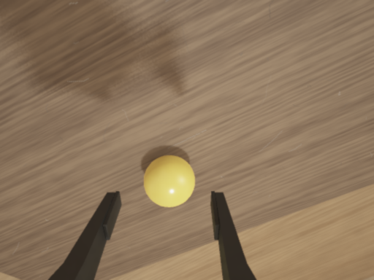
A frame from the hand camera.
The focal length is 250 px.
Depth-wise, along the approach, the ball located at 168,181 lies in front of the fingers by 8.3 centimetres.
